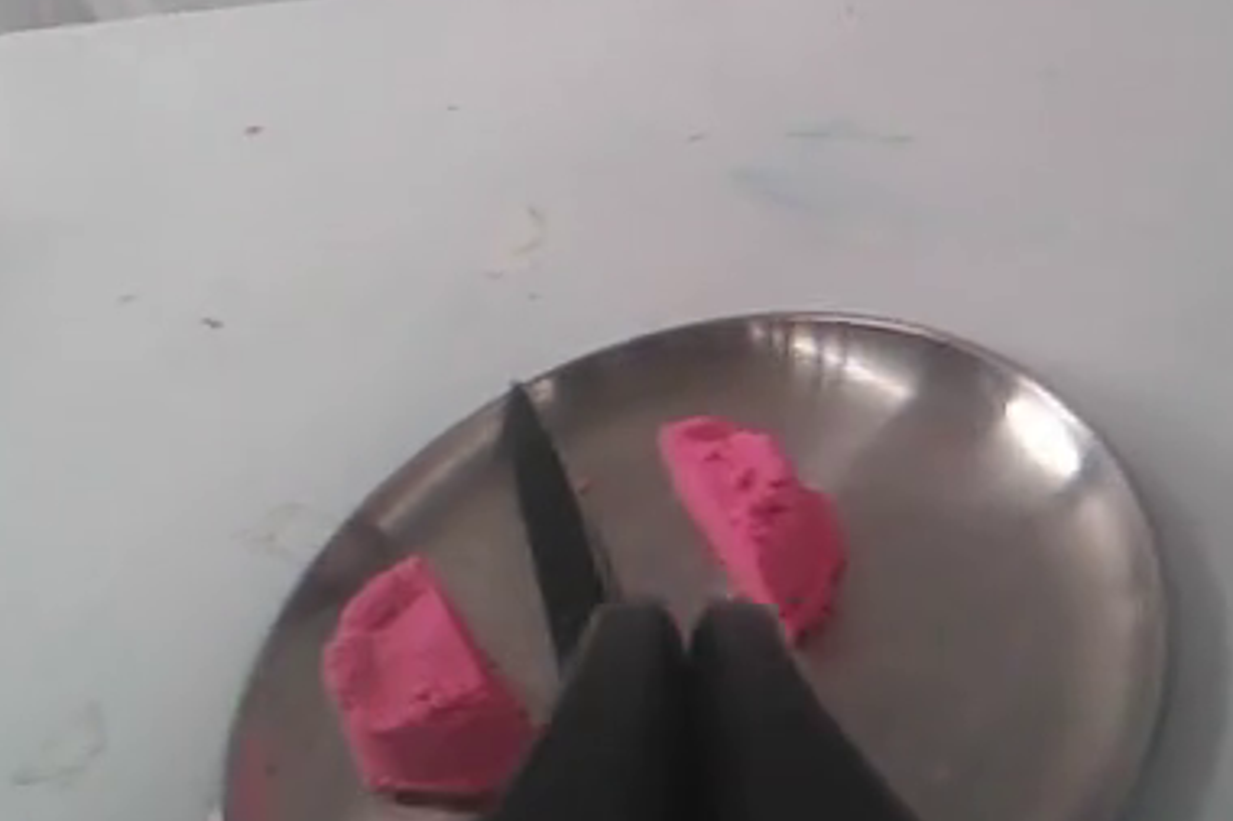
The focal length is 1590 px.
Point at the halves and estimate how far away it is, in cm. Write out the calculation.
Pixel: (423, 686)
Opposite edges: (348, 743), (484, 653)
Span in the image = sqrt((484 - 348)^2 + (743 - 653)^2) = 163 px
Physical span: about 4.3 cm
Depth = focal length * physical span / span in the image = 1590 * 4.3 / 163 = 41.9 cm
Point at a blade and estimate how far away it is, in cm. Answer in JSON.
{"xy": [562, 533], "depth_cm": 47.0}
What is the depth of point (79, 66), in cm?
94.3
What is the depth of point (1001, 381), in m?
0.471
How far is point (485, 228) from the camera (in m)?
0.659
